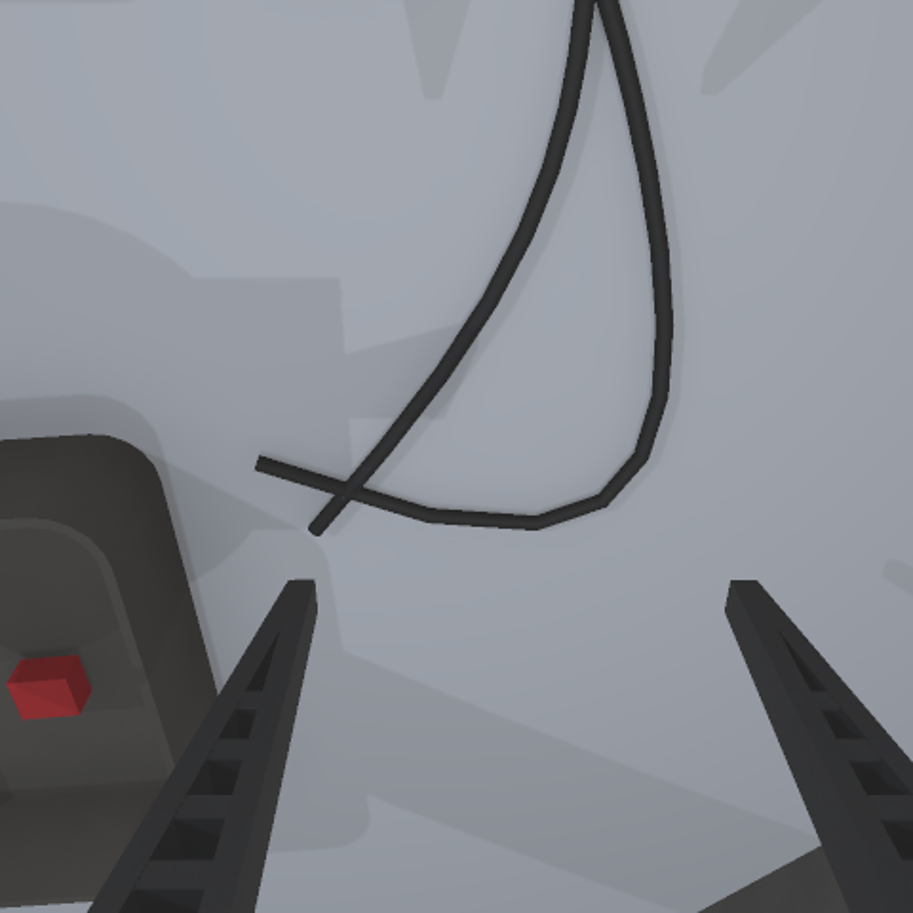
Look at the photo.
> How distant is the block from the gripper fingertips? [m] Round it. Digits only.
0.25
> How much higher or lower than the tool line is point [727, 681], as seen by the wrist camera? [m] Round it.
down: 0.17
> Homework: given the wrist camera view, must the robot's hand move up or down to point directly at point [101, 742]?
down
